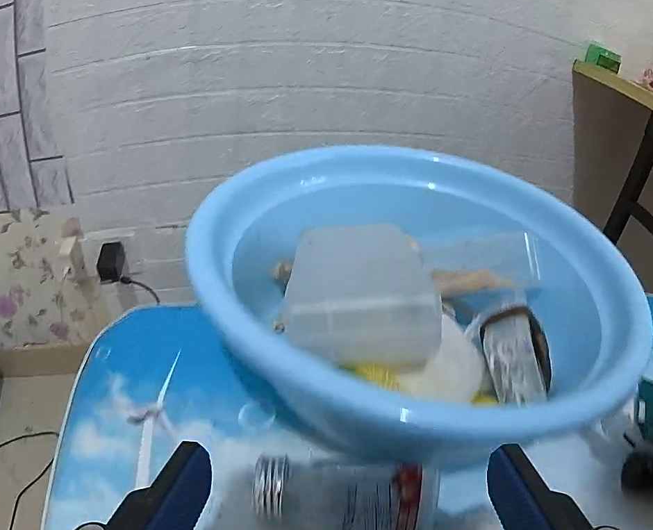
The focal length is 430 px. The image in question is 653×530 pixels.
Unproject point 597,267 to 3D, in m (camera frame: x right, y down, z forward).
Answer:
(0.170, -0.005, 0.231)

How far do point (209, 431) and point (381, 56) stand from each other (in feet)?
1.962

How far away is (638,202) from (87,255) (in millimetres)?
1087

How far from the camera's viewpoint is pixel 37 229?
0.672m

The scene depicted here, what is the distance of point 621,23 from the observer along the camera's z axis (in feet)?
1.900

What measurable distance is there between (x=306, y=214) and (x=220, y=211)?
0.083m

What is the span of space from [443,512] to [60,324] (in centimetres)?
90.0

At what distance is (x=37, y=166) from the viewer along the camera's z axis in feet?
1.984

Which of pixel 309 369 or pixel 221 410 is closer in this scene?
pixel 309 369

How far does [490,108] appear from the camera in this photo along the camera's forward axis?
27.03 inches

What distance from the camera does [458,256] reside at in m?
0.262

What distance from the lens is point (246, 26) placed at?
55.6 centimetres

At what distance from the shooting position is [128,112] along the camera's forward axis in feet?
1.960

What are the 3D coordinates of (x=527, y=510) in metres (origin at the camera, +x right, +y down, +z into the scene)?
(0.044, 0.052, 0.074)

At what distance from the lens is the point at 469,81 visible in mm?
653

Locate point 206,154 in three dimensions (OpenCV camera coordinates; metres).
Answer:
(-0.195, -0.185, 0.667)

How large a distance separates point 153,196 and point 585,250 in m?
0.654

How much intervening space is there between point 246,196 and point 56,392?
88.3 cm

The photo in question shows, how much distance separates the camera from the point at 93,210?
0.680m

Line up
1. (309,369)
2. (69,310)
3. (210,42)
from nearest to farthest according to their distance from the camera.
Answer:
1. (309,369)
2. (210,42)
3. (69,310)

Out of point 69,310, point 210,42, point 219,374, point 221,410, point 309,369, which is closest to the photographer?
point 309,369

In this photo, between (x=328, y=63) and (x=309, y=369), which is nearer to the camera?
(x=309, y=369)

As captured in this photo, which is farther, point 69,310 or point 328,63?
point 69,310
